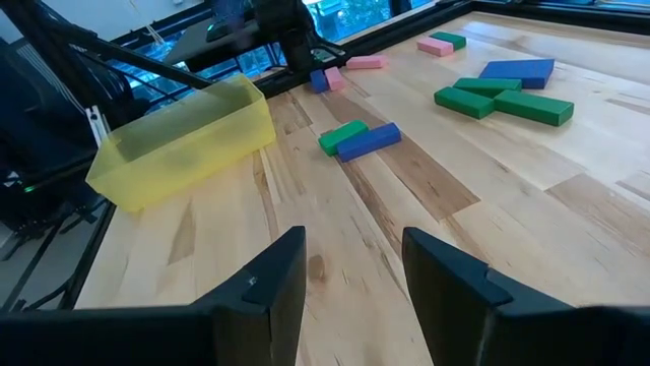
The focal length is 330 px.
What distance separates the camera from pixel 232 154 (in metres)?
0.468

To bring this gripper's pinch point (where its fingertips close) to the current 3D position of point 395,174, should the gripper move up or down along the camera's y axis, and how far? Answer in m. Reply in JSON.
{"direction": "up", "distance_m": 0.028}

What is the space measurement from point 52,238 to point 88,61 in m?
2.387

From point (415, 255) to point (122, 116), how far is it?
0.642m

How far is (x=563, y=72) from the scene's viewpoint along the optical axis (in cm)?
39.4

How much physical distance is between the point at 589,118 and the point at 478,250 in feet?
0.644

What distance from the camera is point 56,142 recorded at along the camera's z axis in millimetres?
2001

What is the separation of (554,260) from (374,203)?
14.9cm

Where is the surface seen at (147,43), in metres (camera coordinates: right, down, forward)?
(-1.468, -1.118, 2.603)

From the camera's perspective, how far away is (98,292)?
0.342 metres

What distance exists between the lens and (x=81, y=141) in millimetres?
2144

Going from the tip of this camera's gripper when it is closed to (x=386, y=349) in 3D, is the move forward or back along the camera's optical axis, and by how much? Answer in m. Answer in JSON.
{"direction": "forward", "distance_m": 0.102}

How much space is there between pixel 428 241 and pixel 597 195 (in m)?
0.237

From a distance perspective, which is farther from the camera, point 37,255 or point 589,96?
point 37,255

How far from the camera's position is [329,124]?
47.3 cm

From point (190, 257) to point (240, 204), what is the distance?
0.263 ft

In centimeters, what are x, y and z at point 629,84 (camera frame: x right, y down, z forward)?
(30.7, -10.2, 33.8)

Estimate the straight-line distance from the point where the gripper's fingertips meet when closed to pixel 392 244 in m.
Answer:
0.173

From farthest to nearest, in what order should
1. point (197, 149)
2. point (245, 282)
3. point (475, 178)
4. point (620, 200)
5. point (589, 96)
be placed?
point (197, 149)
point (589, 96)
point (475, 178)
point (620, 200)
point (245, 282)

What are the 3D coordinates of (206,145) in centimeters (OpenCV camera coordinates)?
(-17.1, -5.2, 45.0)

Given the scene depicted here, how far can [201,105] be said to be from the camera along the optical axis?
579mm

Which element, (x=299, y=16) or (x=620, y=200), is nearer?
(x=620, y=200)

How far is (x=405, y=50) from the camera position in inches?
23.79

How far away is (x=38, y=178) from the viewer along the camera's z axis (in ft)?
2.035

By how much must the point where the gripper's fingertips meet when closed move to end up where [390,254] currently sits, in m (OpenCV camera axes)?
(0.037, 0.039, 0.158)

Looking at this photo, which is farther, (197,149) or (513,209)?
(197,149)

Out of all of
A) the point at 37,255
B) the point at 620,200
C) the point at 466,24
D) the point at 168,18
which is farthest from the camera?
the point at 168,18
